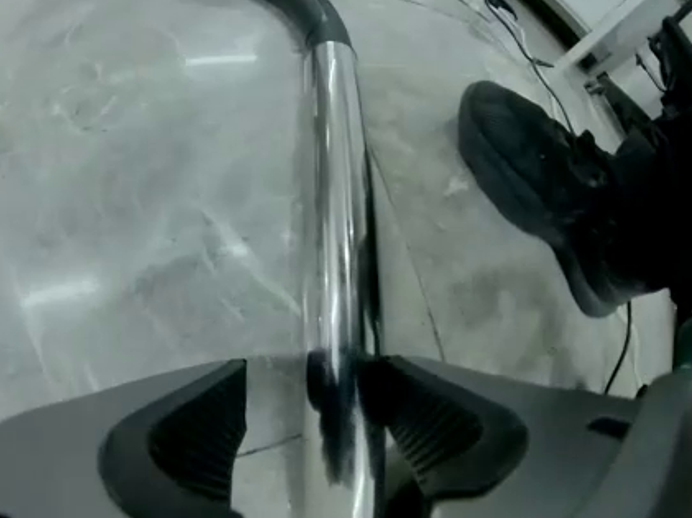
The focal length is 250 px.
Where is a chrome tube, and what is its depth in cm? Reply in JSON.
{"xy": [341, 441], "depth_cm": 9.0}
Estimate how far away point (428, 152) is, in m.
0.169
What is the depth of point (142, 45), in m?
0.142
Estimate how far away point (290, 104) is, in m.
0.152
